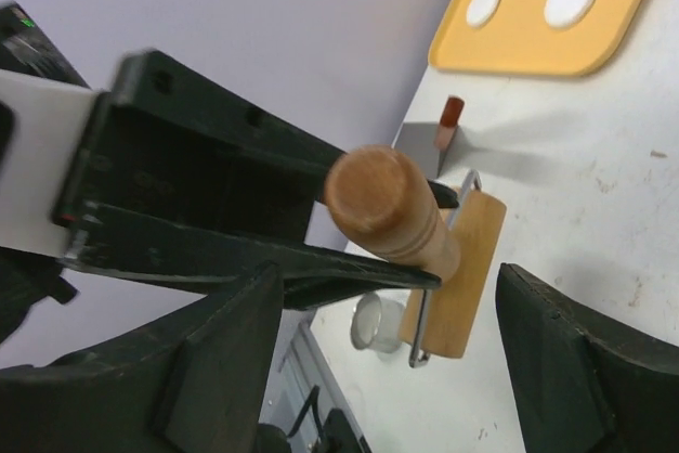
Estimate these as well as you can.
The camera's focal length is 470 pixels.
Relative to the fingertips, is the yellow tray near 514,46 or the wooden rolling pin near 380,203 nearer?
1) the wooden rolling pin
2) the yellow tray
1
